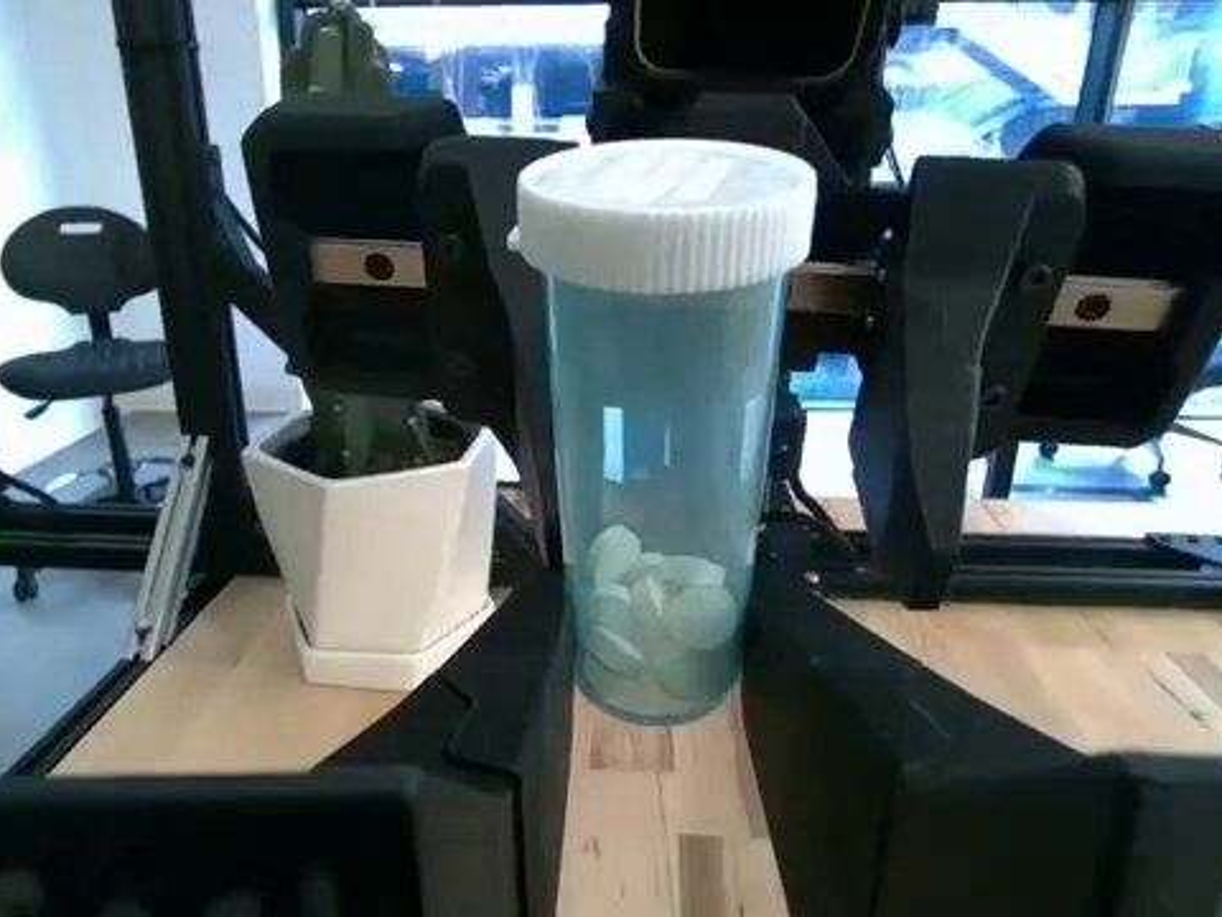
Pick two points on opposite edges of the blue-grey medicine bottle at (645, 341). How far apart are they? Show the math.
Actual size ≈ 6.6 cm
Edge pixels: (598, 704), (673, 138)
Size in the image = √((673 - 598)² + (704 - 138)²) = 571 px
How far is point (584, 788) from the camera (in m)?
0.41
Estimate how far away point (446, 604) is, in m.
0.48
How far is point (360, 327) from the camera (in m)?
0.18
